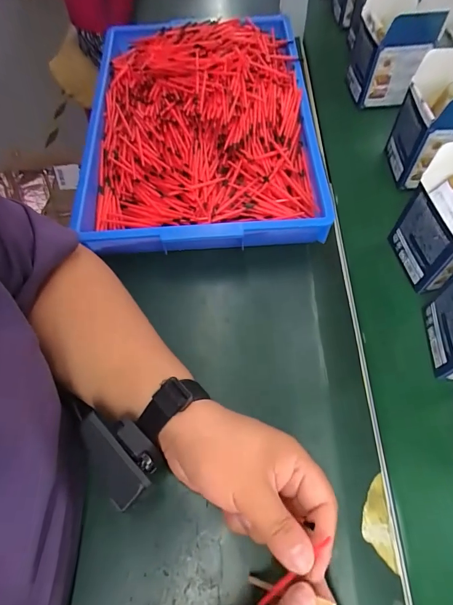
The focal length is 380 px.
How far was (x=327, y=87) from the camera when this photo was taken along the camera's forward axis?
0.674 metres

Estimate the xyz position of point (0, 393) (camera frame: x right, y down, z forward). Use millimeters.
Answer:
(-146, 59, 244)

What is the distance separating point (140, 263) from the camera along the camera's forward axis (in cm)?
46.3

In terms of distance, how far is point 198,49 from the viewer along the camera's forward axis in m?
0.520

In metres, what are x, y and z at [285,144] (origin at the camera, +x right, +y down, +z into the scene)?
(0.076, -0.203, 0.485)

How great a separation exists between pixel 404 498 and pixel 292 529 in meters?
0.366

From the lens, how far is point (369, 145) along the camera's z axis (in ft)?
2.161

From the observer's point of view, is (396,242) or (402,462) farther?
(402,462)

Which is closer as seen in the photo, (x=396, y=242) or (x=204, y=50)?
(x=396, y=242)

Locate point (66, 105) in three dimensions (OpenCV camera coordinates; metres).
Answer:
(-0.544, -0.670, 1.285)

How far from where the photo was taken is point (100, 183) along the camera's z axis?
46.7 cm

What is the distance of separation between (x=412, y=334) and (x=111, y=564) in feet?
1.364

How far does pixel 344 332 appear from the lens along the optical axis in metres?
0.506

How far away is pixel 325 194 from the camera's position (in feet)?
1.403

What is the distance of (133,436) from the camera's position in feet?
0.890

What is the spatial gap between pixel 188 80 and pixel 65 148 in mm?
1167

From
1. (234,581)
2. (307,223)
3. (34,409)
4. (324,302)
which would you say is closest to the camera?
(34,409)

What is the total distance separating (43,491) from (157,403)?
96 millimetres

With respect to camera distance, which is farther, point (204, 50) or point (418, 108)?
point (204, 50)

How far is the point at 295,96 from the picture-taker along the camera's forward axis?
511 millimetres

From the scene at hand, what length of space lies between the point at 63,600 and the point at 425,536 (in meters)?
0.450

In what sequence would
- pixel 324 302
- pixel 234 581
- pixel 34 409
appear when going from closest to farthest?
pixel 34 409 < pixel 234 581 < pixel 324 302

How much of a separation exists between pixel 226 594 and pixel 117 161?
462mm
